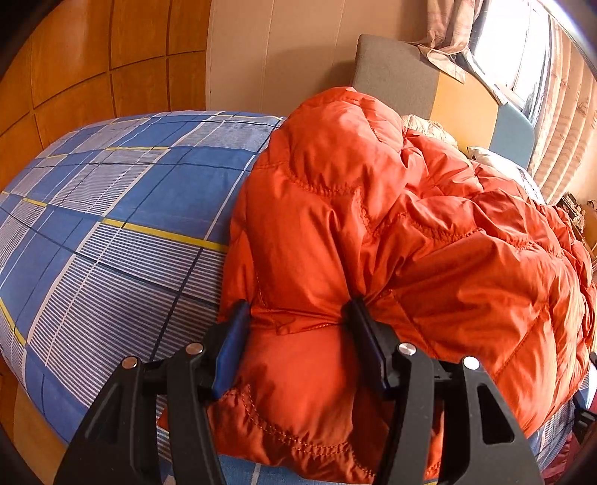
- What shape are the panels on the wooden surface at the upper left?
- Roughly rectangular
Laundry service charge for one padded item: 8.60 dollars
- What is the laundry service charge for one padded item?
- 8.60 dollars
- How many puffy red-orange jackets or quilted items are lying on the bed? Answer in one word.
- One
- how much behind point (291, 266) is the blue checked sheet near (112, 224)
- 2.6 inches.
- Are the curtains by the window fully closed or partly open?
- The curtains are partly open, letting daylight in.
